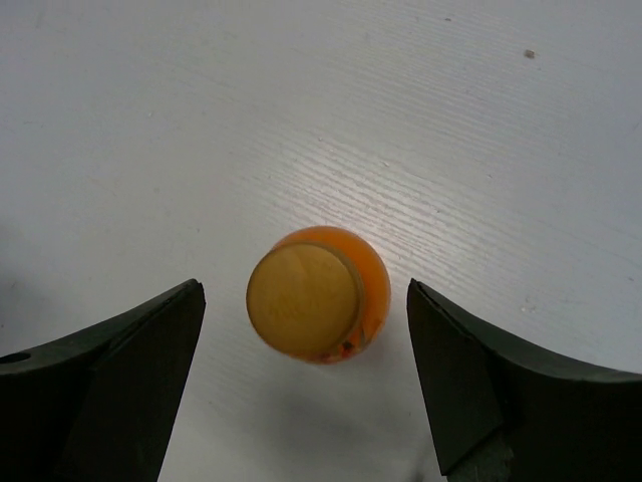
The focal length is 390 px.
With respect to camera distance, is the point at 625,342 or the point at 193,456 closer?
the point at 625,342

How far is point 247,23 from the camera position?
0.882 feet

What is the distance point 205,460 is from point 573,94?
0.32m

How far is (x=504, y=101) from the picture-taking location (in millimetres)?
243

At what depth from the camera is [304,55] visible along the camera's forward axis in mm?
262

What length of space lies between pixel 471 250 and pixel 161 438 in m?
0.19

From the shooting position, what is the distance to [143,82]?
274 millimetres

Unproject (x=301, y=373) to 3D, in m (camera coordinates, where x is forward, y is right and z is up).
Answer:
(0.243, -0.012, -0.078)

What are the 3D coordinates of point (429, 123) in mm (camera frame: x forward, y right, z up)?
(248, 69, 78)

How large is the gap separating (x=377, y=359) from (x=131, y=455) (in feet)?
0.55

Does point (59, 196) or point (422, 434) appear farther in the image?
point (59, 196)

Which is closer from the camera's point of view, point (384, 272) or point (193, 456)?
point (384, 272)

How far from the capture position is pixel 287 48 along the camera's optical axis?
0.26m

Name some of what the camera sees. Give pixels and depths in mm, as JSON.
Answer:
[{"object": "small orange plastic bottle", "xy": [319, 293], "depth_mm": 129}]

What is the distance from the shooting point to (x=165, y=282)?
0.26 m

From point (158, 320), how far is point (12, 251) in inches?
9.54

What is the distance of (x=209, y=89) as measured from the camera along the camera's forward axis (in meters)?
0.27

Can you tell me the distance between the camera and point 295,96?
0.853 ft
